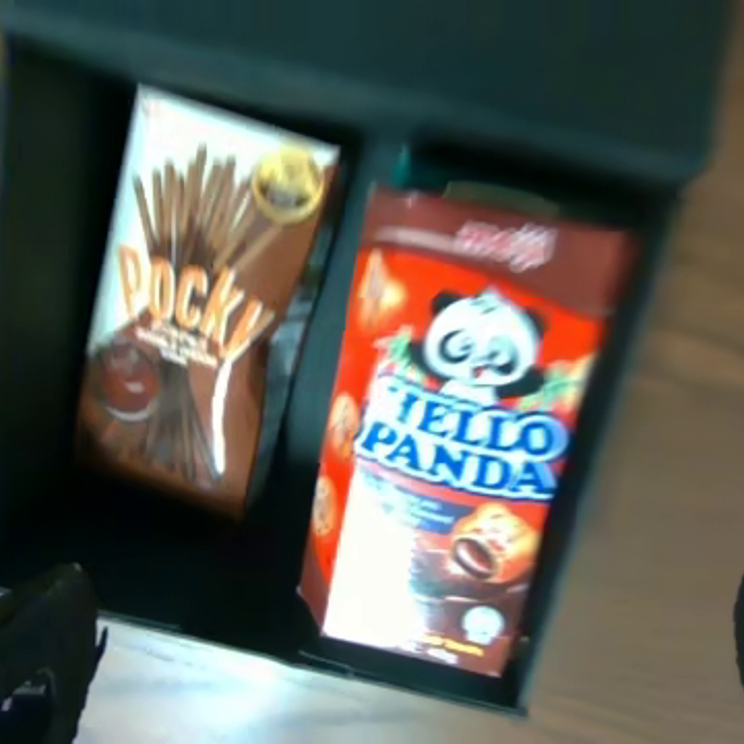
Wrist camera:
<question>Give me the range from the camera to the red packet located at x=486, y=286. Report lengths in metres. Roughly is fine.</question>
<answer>0.18 metres</answer>
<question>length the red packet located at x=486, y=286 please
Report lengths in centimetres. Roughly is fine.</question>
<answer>14 centimetres</answer>
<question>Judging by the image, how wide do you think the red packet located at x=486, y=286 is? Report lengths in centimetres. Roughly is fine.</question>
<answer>7 centimetres</answer>
